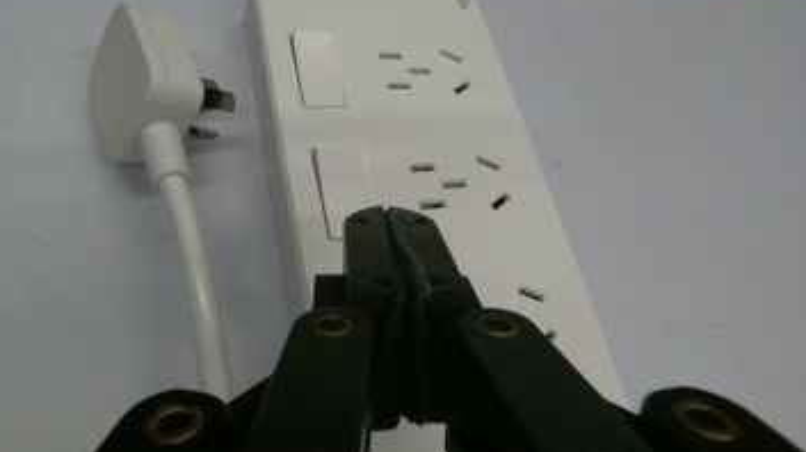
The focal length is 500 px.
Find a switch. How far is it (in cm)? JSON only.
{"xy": [313, 42], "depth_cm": 16.1}
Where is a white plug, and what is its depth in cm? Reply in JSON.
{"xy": [151, 92], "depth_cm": 12.9}
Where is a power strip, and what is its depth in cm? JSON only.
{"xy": [393, 131], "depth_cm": 15.5}
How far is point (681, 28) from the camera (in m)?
0.256
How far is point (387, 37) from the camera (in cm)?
17.0
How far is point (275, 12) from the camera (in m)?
0.164
